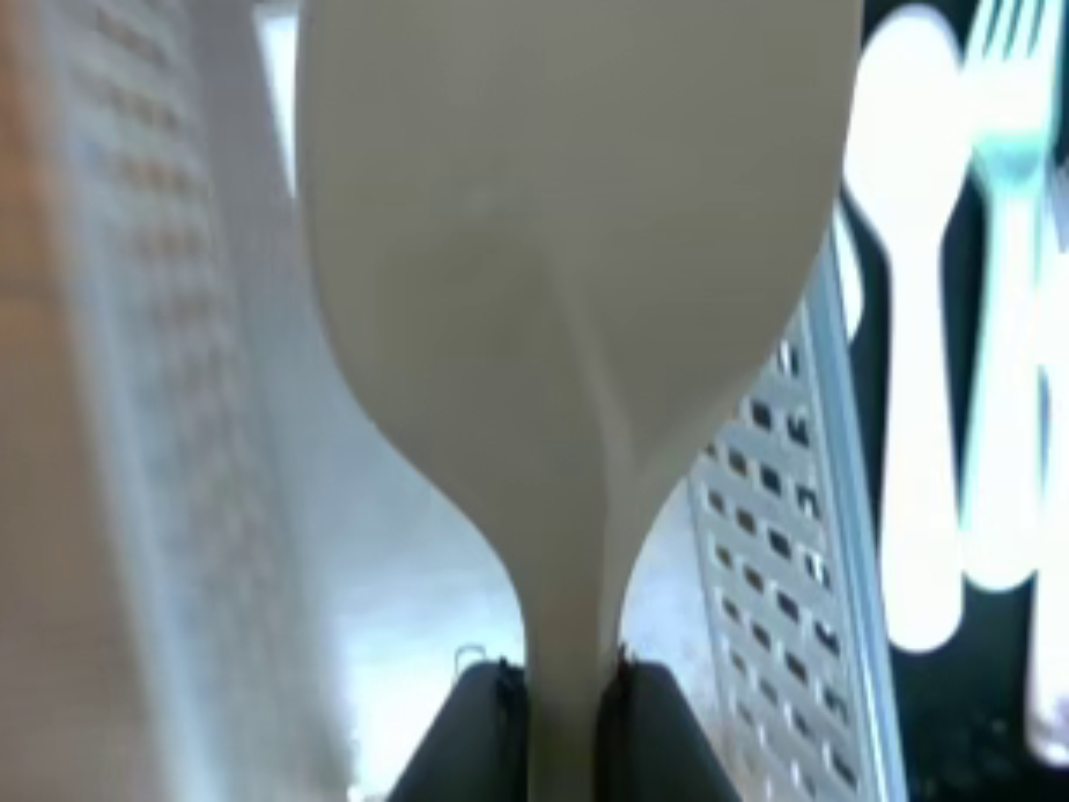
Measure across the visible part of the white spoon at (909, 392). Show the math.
Real span ≈ 16.2 cm
Edge pixels: (909, 8), (909, 650)
Span in the image = 650 - 8 = 642 px
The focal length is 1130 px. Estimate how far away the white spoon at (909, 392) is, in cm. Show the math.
Distance from the camera = focal length · real span / span in the image = 1130 · 16.2 / 642 = 28.5 cm
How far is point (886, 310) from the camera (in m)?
0.28
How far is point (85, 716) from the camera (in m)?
0.27
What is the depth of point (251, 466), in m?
0.26
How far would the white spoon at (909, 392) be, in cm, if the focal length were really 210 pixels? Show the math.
Distance from the camera = focal length · real span / span in the image = 210 · 16.2 / 642 = 5.3 cm
